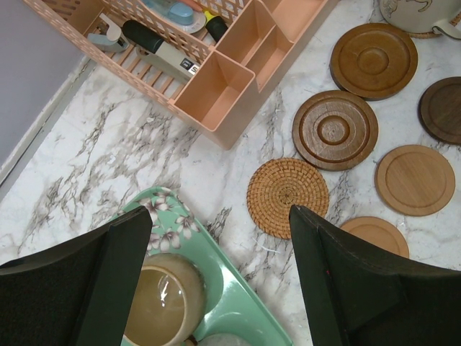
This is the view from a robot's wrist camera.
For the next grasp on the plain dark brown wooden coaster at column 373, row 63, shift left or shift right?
right
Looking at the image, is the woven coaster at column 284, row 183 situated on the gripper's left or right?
right
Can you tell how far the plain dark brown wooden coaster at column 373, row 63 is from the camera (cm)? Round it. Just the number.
38
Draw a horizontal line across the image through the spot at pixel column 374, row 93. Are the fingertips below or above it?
Below
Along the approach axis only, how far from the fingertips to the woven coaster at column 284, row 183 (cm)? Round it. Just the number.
15
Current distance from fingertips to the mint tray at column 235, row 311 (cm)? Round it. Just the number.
26
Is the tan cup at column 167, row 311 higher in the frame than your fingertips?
No
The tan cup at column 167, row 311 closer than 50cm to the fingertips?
Yes
